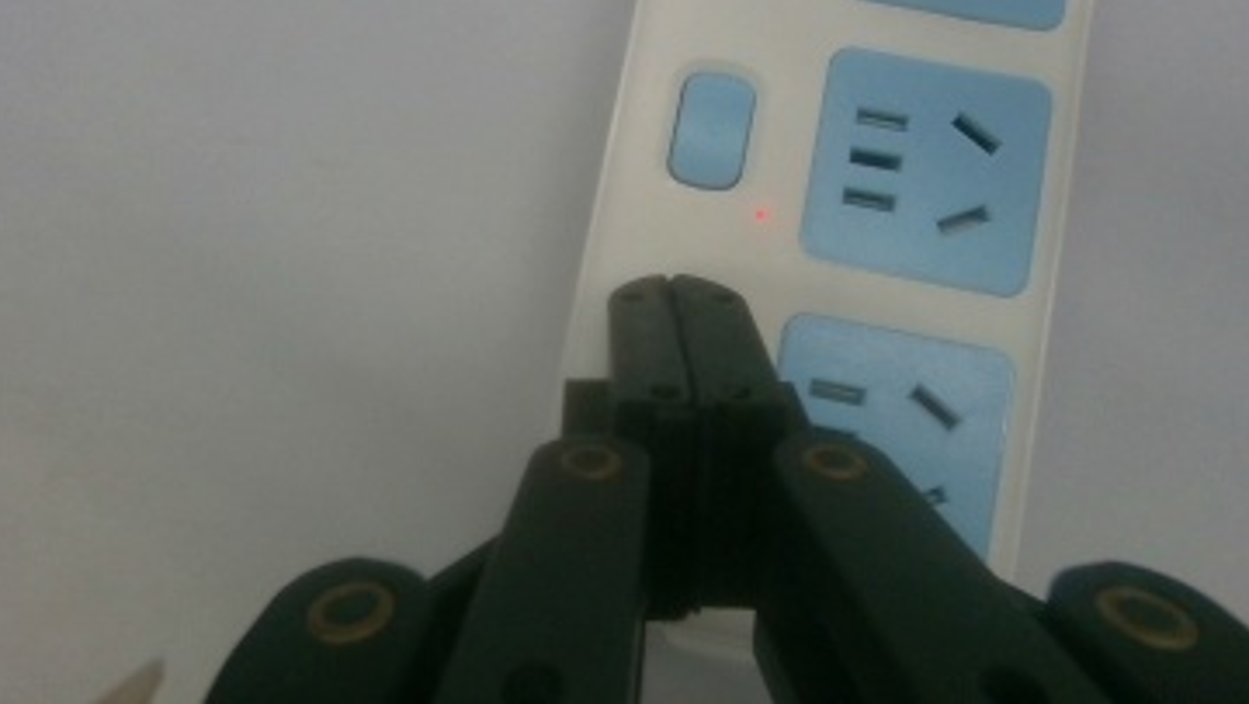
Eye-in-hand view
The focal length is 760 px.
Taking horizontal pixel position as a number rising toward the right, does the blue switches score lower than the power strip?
Yes

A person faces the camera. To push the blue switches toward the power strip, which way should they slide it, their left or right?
Left

